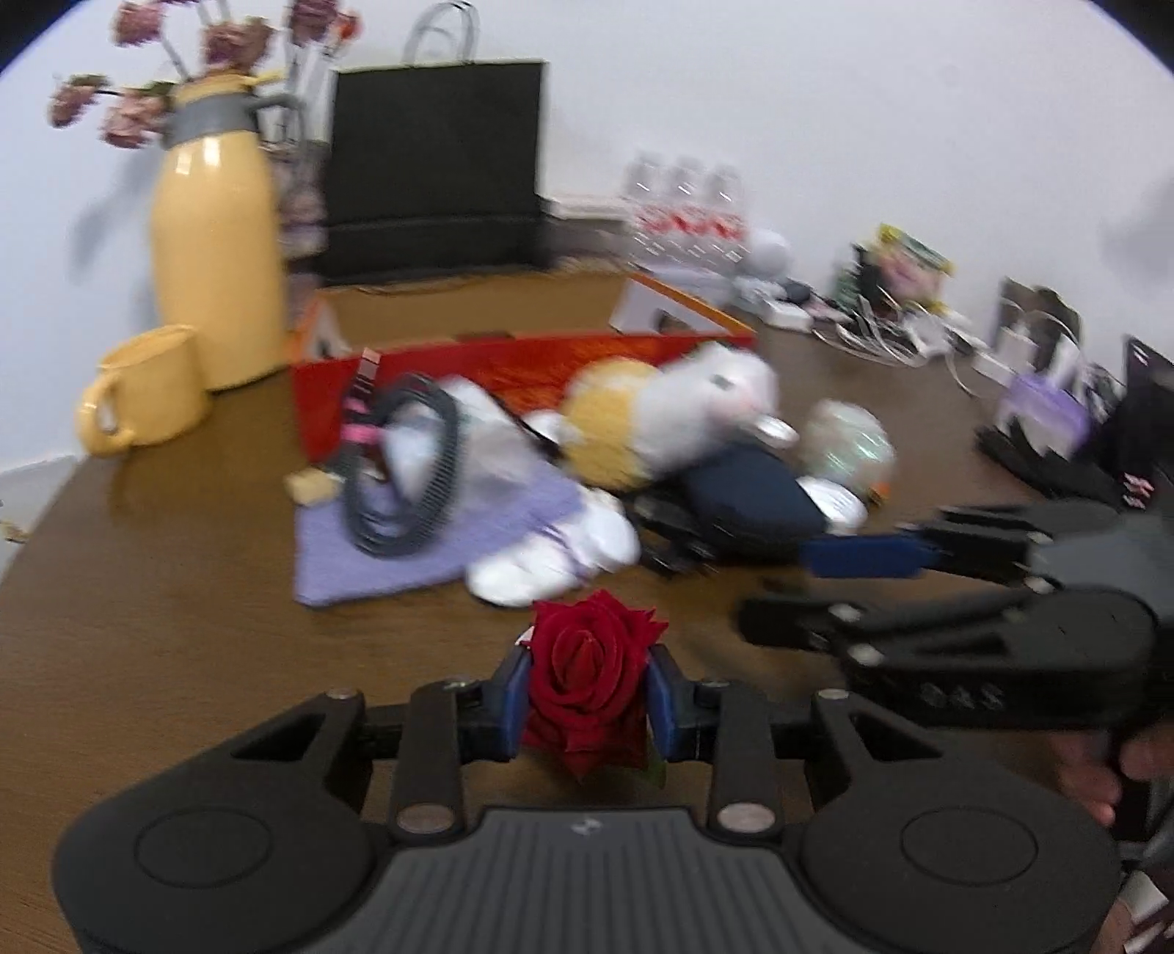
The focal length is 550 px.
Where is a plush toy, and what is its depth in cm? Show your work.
Pixel: (637, 422)
Endpoints: (559, 441), (776, 380)
Span in pixels = sqrt((776 - 559)^2 + (441 - 380)^2) = 225 px
True span: about 11.9 cm
Distance from the camera = focal length * true span / span in pixels = 550 * 11.9 / 225 = 29.1 cm
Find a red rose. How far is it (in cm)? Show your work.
Pixel: (588, 650)
Endpoints: (576, 775), (605, 591)
Span in pixels = sqrt((605 - 576)^2 + (775 - 591)^2) = 186 px
True span: about 5.3 cm
Distance from the camera = focal length * true span / span in pixels = 550 * 5.3 / 186 = 15.7 cm
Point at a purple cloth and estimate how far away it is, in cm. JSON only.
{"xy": [336, 571], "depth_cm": 23.8}
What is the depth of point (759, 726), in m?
0.084
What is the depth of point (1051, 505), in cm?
16.2
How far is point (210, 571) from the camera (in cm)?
23.7
